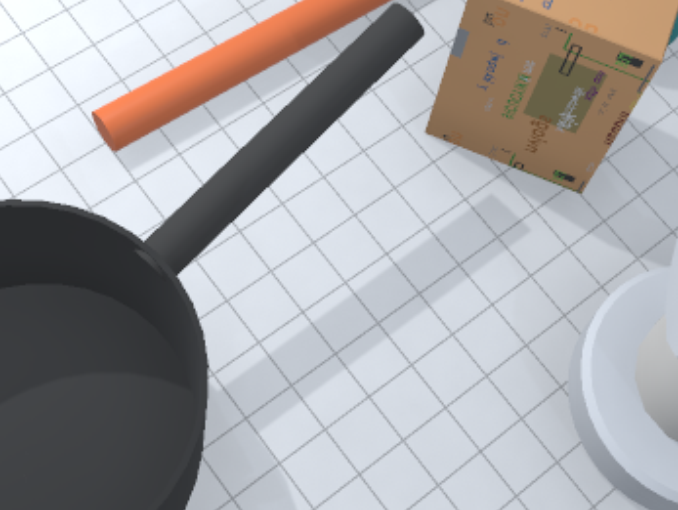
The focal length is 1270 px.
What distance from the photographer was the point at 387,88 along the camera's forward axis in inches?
28.80

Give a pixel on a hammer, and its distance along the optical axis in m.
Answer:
(319, 6), 0.719 m

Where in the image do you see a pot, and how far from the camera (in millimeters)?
[32,378], 645 millimeters

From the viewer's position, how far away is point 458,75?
656mm

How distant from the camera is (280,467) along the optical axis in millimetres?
643

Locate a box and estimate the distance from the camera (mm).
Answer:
(555, 42), 598 mm

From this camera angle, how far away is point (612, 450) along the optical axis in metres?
0.627

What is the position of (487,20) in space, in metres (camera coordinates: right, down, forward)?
(0.072, -0.113, 0.604)

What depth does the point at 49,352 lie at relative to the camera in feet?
2.136

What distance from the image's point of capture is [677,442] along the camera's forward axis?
62.9 centimetres

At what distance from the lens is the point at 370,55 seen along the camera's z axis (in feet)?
1.967

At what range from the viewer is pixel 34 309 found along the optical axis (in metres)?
0.659
